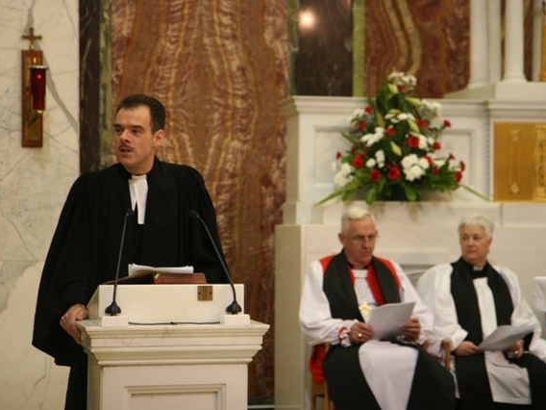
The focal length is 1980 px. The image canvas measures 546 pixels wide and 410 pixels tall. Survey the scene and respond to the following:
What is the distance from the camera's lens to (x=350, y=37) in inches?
659

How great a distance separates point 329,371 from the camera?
1237cm

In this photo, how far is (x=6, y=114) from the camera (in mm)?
14615

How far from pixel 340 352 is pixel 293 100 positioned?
2820 millimetres

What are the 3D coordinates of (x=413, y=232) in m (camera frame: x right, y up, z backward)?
(1.03, -0.20, -14.42)

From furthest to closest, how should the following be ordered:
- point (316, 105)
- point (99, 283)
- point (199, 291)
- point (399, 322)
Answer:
point (316, 105), point (399, 322), point (99, 283), point (199, 291)

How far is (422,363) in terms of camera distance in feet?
40.3

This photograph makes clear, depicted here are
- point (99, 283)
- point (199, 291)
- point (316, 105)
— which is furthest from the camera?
point (316, 105)

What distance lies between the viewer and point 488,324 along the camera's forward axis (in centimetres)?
1352

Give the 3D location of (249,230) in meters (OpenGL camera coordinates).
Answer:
(-0.19, -0.21, -16.32)

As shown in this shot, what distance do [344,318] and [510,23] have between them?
387 centimetres

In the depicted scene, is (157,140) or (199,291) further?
(157,140)

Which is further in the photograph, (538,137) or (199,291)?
(538,137)

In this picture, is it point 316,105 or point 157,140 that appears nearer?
point 157,140

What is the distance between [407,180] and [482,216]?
3.14 feet

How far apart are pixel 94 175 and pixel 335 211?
5746mm

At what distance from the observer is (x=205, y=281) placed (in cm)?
745

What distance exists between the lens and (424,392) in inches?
482

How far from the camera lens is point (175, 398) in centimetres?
689

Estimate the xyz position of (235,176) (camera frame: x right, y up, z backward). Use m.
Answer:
(-0.30, 0.23, -16.31)

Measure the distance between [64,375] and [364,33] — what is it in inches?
166

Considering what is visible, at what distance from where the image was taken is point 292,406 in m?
14.3

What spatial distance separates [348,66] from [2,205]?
360cm
